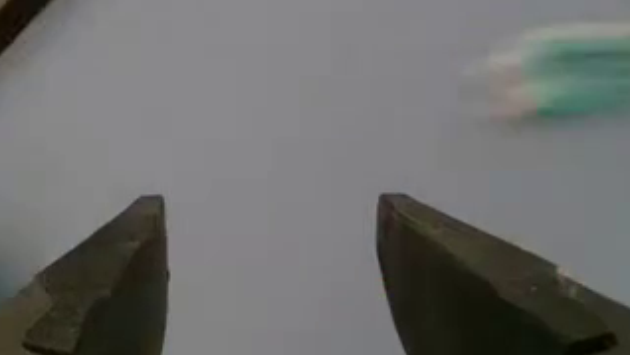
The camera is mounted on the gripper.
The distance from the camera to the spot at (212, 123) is 24.6 cm.
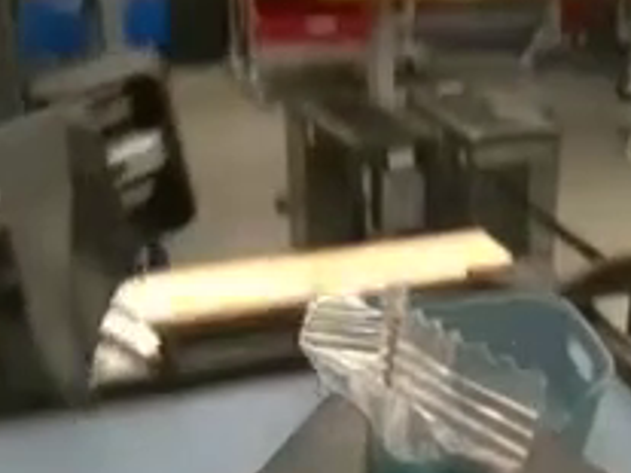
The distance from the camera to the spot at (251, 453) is 55.8 cm.
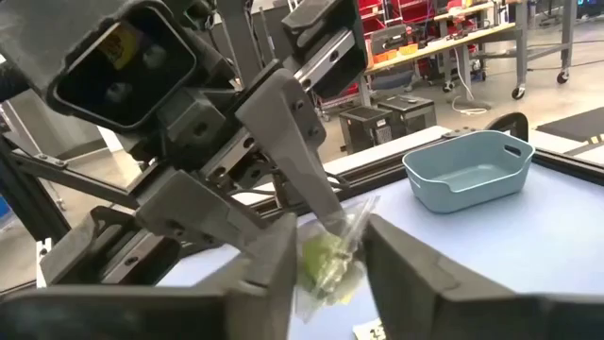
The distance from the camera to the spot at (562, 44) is 316.2 cm.
